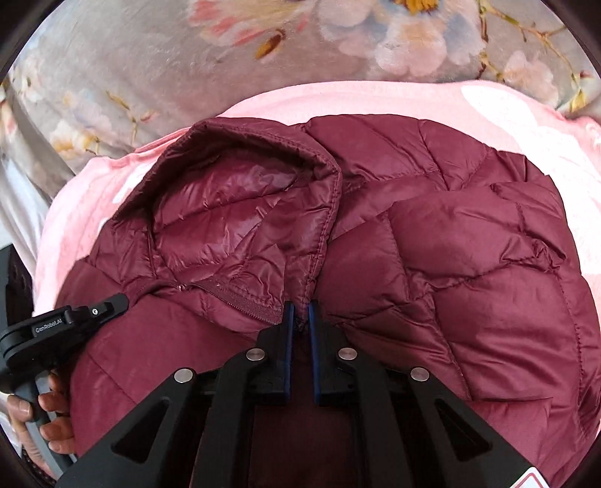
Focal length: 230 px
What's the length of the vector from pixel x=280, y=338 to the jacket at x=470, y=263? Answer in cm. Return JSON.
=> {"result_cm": 8.8}
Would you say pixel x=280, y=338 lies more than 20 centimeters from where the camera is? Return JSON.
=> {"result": false}
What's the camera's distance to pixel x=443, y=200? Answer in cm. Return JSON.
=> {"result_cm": 10.0}
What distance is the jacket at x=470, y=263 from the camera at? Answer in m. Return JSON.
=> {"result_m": 0.082}
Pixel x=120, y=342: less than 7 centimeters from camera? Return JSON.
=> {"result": false}
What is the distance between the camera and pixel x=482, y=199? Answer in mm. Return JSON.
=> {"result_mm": 93}
